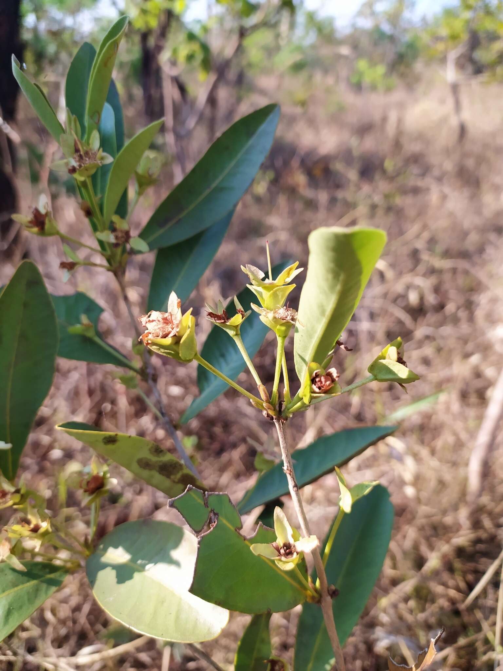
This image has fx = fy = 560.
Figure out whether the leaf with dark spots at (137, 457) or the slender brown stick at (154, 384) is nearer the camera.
the leaf with dark spots
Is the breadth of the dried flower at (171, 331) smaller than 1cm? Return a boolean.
false
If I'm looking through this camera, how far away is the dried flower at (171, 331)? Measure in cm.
21.5cm
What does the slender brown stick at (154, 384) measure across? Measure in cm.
0.4cm
